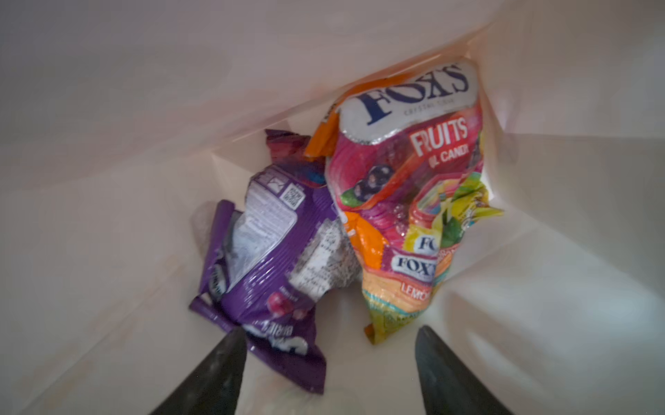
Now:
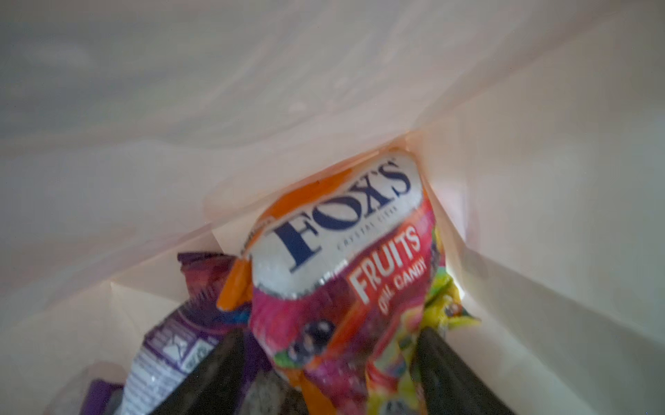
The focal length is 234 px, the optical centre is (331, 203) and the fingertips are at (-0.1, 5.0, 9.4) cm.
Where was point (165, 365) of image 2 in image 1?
[271, 193]
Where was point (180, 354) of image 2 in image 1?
[279, 189]
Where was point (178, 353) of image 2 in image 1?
[278, 188]
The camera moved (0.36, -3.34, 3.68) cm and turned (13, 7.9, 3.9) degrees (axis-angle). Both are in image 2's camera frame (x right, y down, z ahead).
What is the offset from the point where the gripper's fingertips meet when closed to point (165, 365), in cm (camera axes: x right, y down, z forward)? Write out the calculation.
Match in image 1: (271, 193)
Lens distortion: small, but non-square pixels can throw off triangulation
Depth ≈ 9.3 cm
Right of the camera ≈ -6.7 cm
Down from the camera ≈ 6.0 cm
Offset = (right, down, depth) − fingertips = (-6.7, 6.0, 9.3) − (-0.1, 5.0, 9.4) = (-6.6, 1.0, -0.1) cm
Between the fingers? no
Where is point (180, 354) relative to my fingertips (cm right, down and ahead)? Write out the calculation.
Match in image 1: (279, 189)
Lens distortion: small, but non-square pixels can throw off triangulation
Depth ≈ 9.4 cm
Right of the camera ≈ -6.1 cm
Down from the camera ≈ 5.7 cm
Offset = (right, down, depth) − fingertips = (-6.1, 5.7, 9.4) − (-0.1, 5.0, 9.4) = (-6.0, 0.7, 0.0) cm
Between the fingers? no
